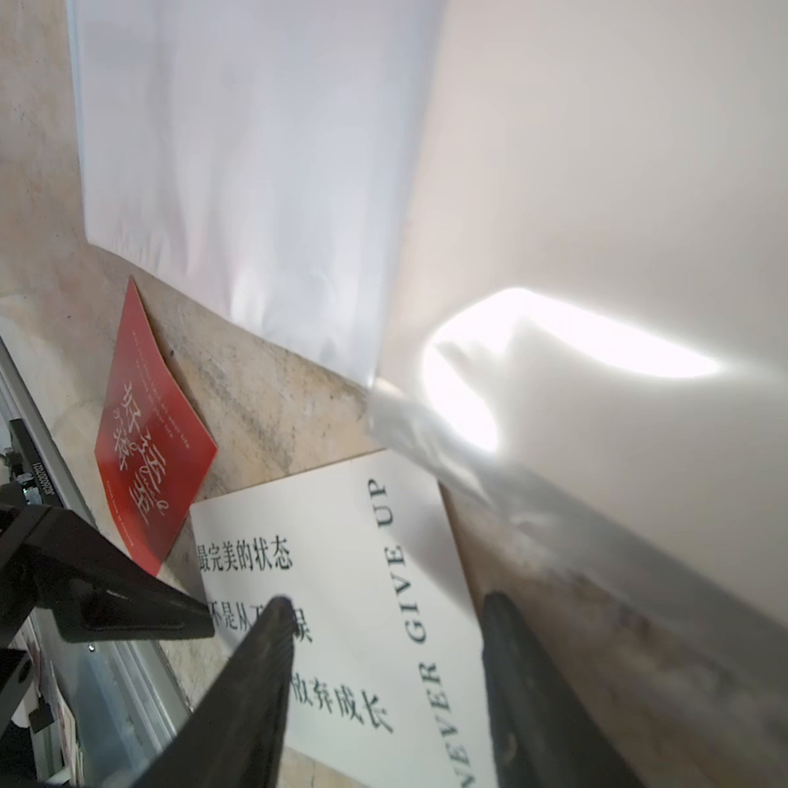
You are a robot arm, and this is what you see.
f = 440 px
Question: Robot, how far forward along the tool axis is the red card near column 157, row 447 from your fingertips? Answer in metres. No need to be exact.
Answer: 0.11m more.

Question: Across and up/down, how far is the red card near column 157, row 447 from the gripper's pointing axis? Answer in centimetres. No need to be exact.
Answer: Go 11cm left and 3cm down.

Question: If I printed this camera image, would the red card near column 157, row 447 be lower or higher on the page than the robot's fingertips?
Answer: The red card near column 157, row 447 is higher in the camera image.

